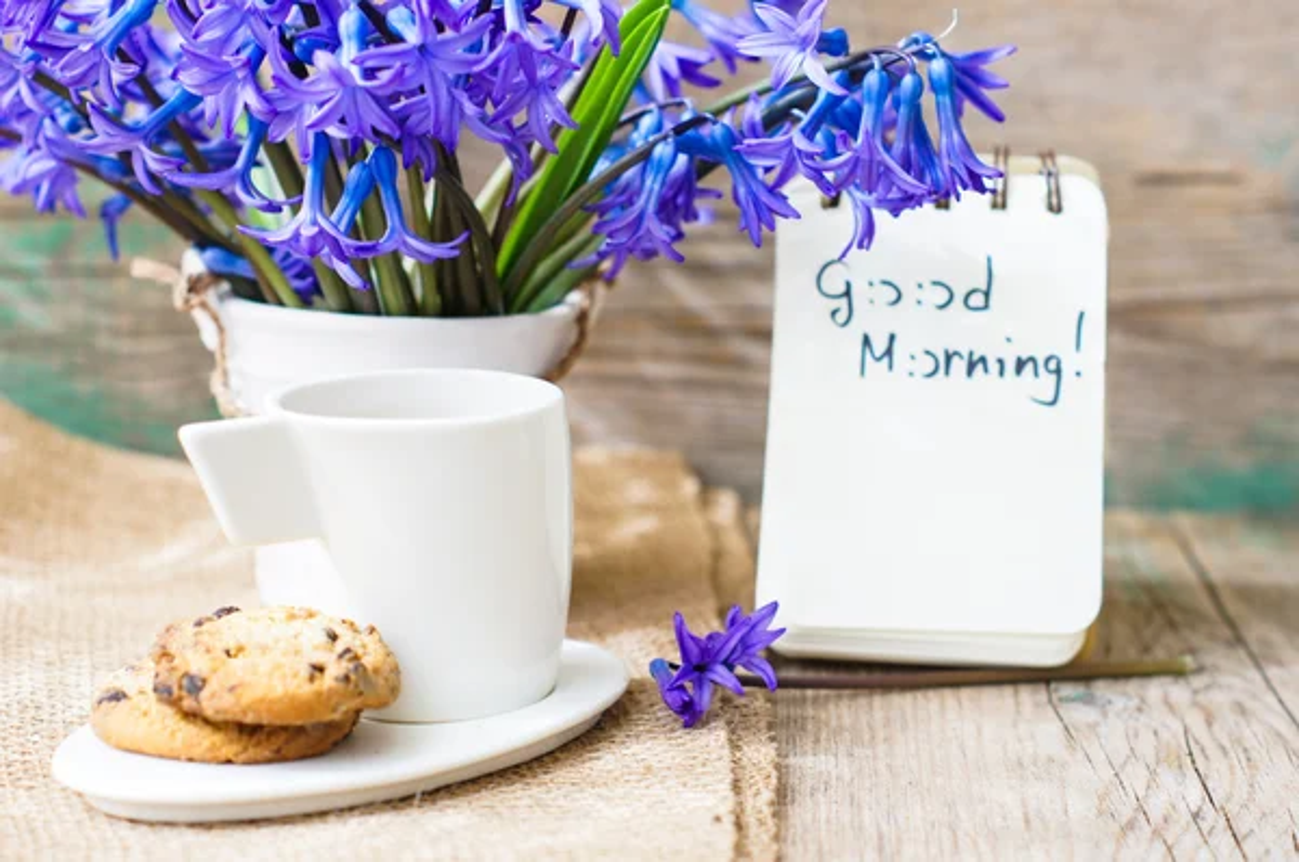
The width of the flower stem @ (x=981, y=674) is 0.4 cm.
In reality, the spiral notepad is 9.9 cm wide.
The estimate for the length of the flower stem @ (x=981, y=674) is 13.5 cm.
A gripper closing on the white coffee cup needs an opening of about 7.6 cm.
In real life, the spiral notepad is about 15.4 cm long.
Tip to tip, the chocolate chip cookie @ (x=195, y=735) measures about 6.2 cm.
